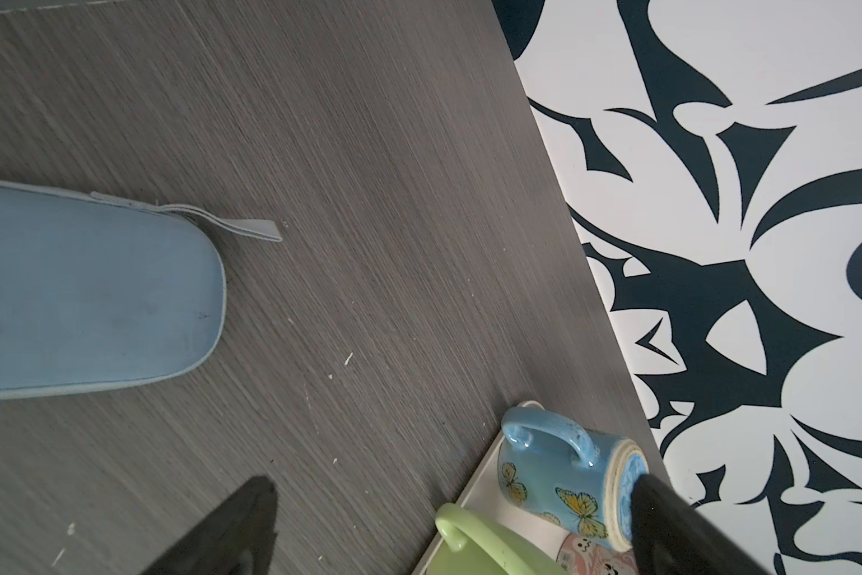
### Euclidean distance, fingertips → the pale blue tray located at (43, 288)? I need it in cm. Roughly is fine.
18

